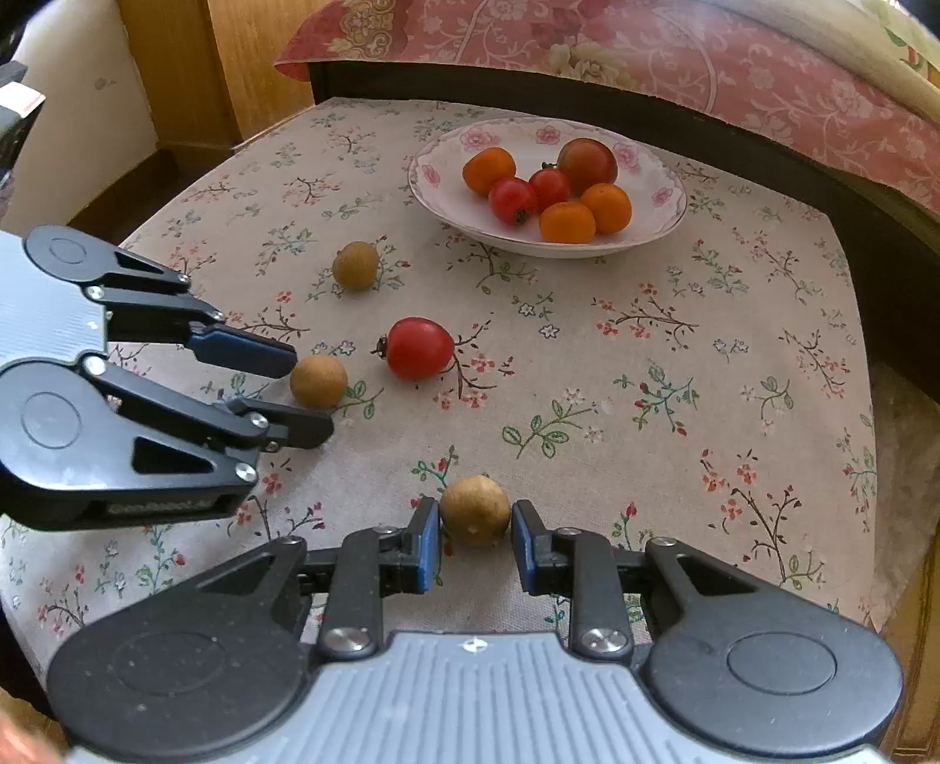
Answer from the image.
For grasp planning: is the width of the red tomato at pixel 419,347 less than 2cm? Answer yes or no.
no

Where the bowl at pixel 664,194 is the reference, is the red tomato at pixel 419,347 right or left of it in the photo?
left

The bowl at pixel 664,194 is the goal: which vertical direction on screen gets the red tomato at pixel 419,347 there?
up

